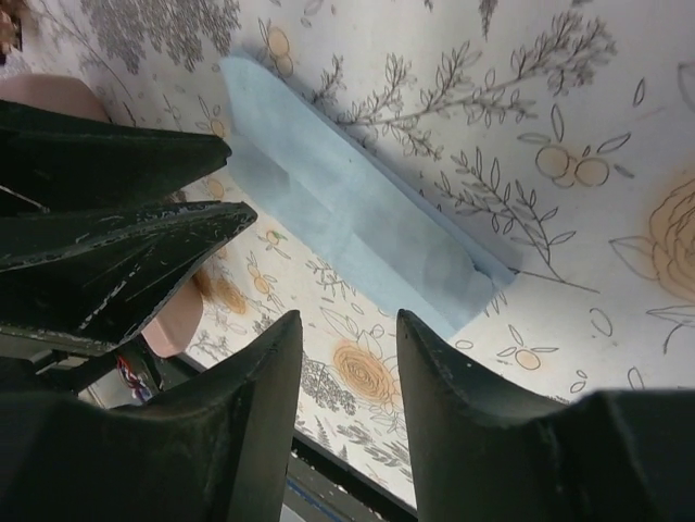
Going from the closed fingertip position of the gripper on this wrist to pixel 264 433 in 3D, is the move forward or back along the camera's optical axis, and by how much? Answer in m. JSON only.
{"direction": "back", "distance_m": 0.063}

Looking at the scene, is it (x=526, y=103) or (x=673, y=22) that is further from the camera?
(x=526, y=103)

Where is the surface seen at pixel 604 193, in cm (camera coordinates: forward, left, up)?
(11.5, -6.9, 2.0)

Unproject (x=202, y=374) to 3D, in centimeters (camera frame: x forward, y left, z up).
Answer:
(8.9, 3.1, -2.3)

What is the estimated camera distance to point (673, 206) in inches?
4.22

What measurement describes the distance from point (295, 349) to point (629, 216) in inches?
4.02

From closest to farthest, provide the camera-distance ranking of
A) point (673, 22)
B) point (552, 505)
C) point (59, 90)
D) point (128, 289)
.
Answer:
point (552, 505) → point (673, 22) → point (128, 289) → point (59, 90)

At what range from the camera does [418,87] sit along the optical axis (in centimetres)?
13.2

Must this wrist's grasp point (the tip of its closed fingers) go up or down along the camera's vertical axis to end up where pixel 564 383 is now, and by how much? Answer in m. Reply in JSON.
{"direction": "down", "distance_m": 0.024}

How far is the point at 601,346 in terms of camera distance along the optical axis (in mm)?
139

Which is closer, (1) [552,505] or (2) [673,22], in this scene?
(1) [552,505]

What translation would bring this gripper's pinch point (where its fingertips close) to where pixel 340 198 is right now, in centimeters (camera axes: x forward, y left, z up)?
(2.4, 0.3, 4.7)

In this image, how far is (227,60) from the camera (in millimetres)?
170

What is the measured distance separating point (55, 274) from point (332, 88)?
11.6 centimetres

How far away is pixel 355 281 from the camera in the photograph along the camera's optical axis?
7.74 inches

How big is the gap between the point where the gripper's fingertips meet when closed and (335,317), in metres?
0.07

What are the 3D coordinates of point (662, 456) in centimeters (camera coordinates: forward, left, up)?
(3.0, -2.2, -1.4)

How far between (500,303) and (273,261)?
0.12 meters

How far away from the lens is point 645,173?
107 mm

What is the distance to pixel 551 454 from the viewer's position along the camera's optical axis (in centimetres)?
4.1

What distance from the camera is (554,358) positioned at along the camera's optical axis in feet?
0.50

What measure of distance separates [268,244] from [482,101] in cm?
13.6

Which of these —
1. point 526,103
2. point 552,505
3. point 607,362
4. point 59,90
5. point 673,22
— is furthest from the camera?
point 59,90

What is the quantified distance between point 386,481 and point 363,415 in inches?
2.39

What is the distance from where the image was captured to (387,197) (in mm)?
159

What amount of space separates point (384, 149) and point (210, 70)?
0.09 metres

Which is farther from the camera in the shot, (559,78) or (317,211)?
(317,211)
